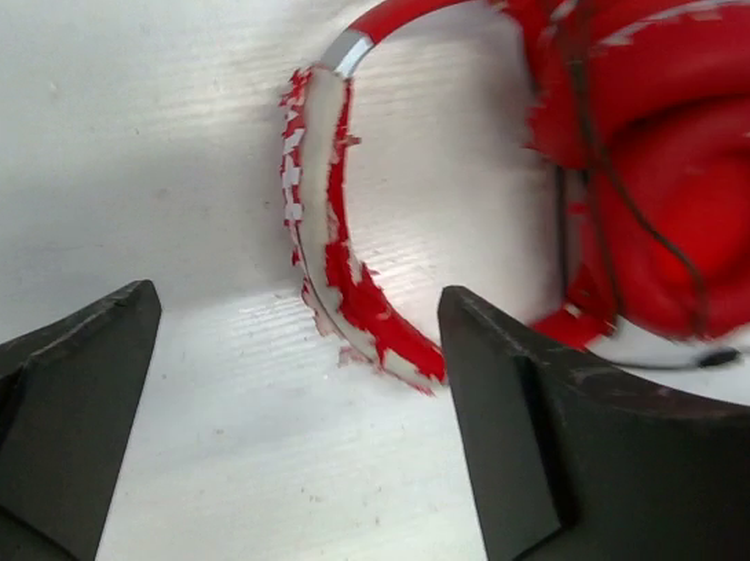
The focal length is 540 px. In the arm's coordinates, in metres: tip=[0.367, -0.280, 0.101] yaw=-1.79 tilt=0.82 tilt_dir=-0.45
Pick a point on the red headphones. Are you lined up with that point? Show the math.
Red headphones: pixel (646, 48)
Going straight down, the gripper lands at: (259, 259)
Gap right in the image ≈ 0.112 m
Gap up in the image ≈ 0.074 m
Image right, in the arm's axes = (cos(yaw), sin(yaw)) = (cos(-1.79), sin(-1.79)) = (-0.217, -0.976)
Image up, in the arm's axes = (-sin(yaw), cos(yaw)) = (0.976, -0.217)
Move = gap right × image right + gap up × image up = 0.112 × (-0.217, -0.976) + 0.074 × (0.976, -0.217) = (0.048, -0.125) m
Goal = tip + move = (0.367, -0.280) + (0.048, -0.125) = (0.415, -0.405) m
Distance to move = √(0.048² + (-0.125)²) = 0.134 m
Lined up (within 0.02 m)? 0.134 ≥ 0.02, so no
